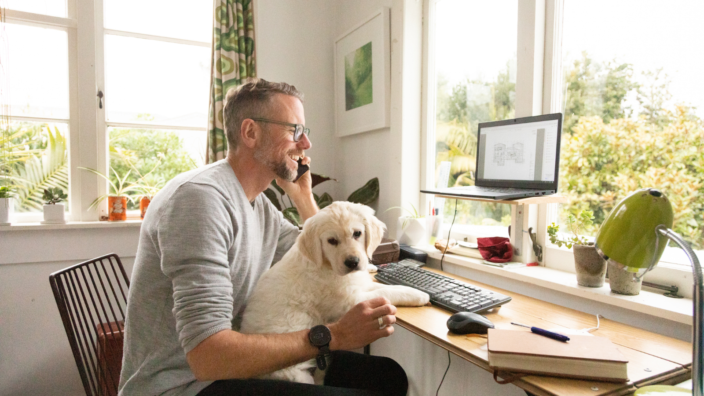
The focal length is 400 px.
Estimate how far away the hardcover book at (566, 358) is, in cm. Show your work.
Edges: (487, 347), (627, 361)
Actual size across the view ≈ 31.3 cm
Apparent size = sqrt((627 - 487)^2 + (361 - 347)^2) = 141 px
Distance = focal length * actual size / apparent size = 400 * 31.3 / 141 = 88.8 cm
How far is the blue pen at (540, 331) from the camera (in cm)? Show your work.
Edges: (511, 323), (569, 340)
Actual size across the view ≈ 15.1 cm
Apparent size = sqrt((569 - 511)^2 + (340 - 323)^2) = 60 px
Distance = focal length * actual size / apparent size = 400 * 15.1 / 60 = 100.7 cm
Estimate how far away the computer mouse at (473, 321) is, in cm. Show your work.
Edges: (446, 324), (493, 324)
Actual size across the view ≈ 13.2 cm
Apparent size = 493 - 446 = 47 px
Distance = focal length * actual size / apparent size = 400 * 13.2 / 47 = 112.3 cm
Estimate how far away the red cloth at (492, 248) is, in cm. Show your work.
Edges: (478, 249), (512, 249)
Actual size across the view ≈ 16.0 cm
Apparent size = 512 - 478 = 34 px
Distance = focal length * actual size / apparent size = 400 * 16.0 / 34 = 188.2 cm
